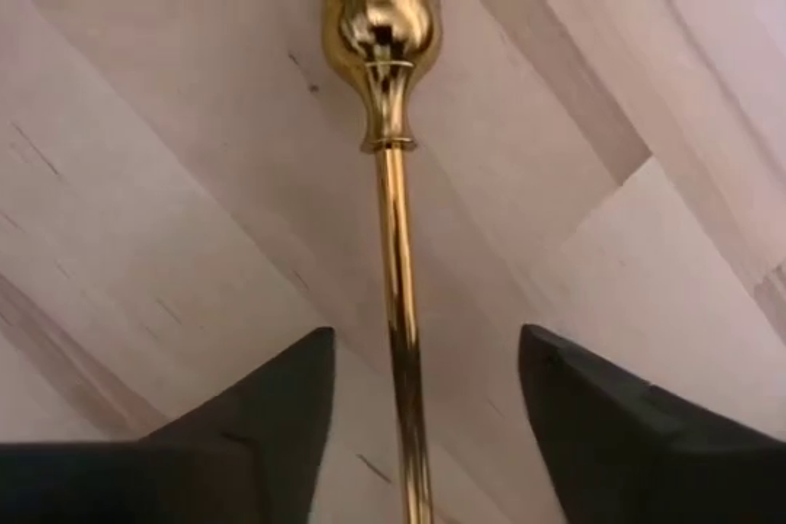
1. What is the two-direction offset between the gripper axis and the gold candle stick holder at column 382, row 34? Roughly is fine.
1 centimeter left; 7 centimeters up
